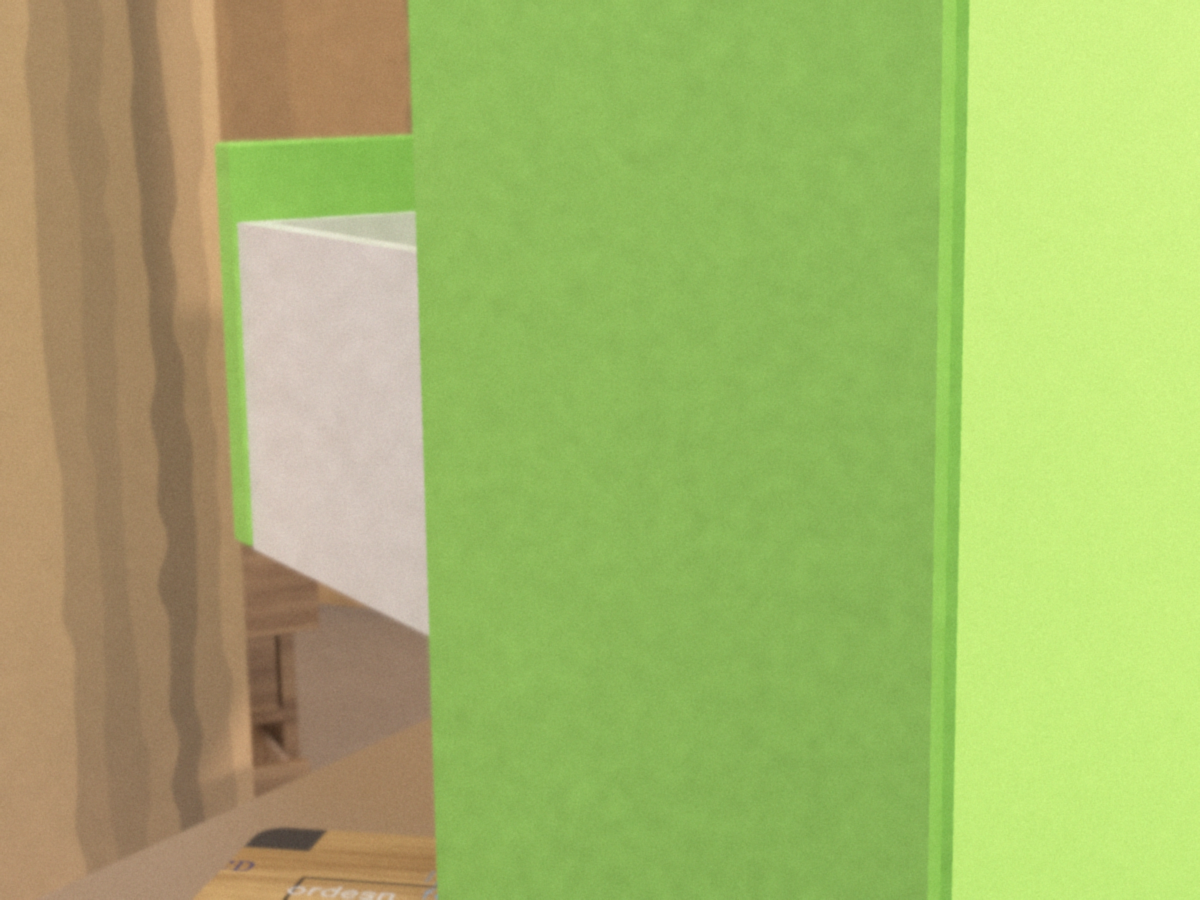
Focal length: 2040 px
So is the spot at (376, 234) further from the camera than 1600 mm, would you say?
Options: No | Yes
No
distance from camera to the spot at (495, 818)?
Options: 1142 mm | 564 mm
564 mm
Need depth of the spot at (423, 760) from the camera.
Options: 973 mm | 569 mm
973 mm
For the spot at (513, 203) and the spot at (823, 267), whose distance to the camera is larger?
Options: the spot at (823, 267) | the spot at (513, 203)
the spot at (513, 203)
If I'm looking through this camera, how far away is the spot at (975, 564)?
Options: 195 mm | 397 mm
397 mm
